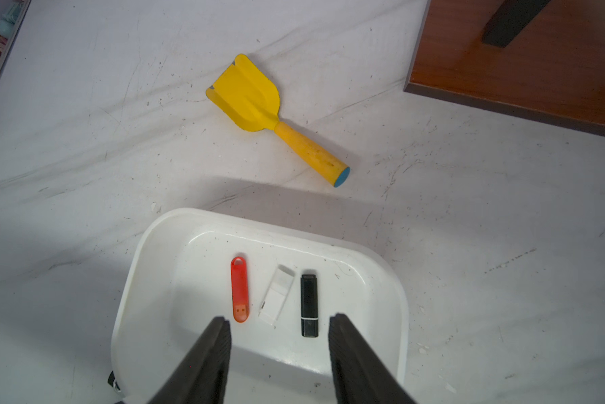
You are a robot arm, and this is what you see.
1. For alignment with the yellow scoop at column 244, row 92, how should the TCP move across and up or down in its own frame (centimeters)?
Left 4.6 cm, up 7.2 cm
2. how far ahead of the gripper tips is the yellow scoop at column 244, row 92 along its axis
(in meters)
0.259 m
